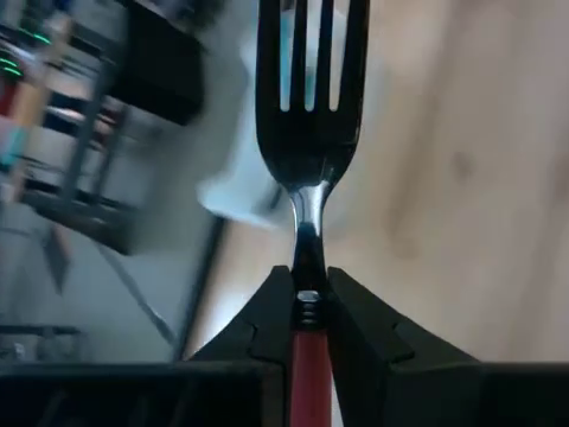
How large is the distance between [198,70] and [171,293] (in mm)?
1476

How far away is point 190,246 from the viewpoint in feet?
7.217

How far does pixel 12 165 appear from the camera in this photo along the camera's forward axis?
236.7 centimetres

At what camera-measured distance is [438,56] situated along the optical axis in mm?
342

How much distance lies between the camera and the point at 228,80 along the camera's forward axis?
236.5 cm

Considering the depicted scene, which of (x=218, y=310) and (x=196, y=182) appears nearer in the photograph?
(x=218, y=310)

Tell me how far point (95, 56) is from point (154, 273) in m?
1.641

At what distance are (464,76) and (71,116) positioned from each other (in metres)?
3.007

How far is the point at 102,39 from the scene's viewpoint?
2544 millimetres

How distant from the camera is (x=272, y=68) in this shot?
0.099 metres

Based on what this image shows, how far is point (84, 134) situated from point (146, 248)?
0.856 m

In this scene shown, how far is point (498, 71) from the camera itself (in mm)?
300

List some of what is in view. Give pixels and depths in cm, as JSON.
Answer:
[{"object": "slim red plastic handle", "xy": [309, 377], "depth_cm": 8.9}]

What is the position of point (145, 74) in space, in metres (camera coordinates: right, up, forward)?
(-0.814, 0.812, 2.214)

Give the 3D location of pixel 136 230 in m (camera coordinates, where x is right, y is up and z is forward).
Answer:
(-1.086, -0.127, 2.785)

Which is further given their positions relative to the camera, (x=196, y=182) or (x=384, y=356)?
(x=196, y=182)

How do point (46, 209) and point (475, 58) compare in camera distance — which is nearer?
point (475, 58)

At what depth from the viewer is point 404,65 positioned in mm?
366
